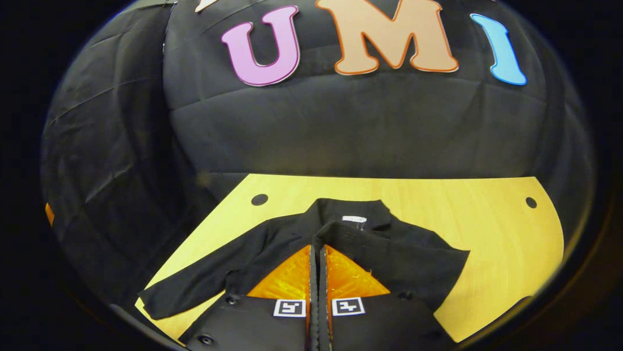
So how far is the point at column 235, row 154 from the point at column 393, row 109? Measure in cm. 59.6 centimeters.
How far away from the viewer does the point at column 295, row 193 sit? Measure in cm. 55.0 centimeters.
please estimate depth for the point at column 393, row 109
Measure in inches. 18.1 inches.
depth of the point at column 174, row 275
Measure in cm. 27.6 centimeters.
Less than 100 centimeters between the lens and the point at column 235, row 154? Yes.
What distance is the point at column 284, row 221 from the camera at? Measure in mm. 432 millimeters.
